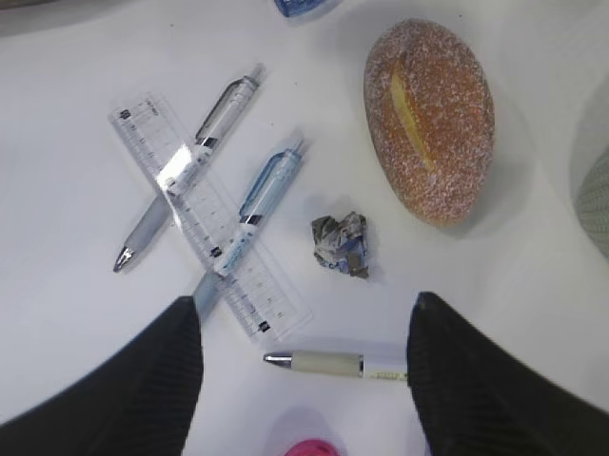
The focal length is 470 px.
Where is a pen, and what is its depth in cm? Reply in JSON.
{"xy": [235, 97], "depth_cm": 28.5}
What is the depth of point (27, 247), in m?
0.283
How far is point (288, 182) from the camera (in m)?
0.285
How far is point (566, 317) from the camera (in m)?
0.268
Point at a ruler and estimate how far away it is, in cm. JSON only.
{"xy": [145, 123], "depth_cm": 28.6}
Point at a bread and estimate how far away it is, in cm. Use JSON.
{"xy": [430, 113], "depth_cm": 22.9}
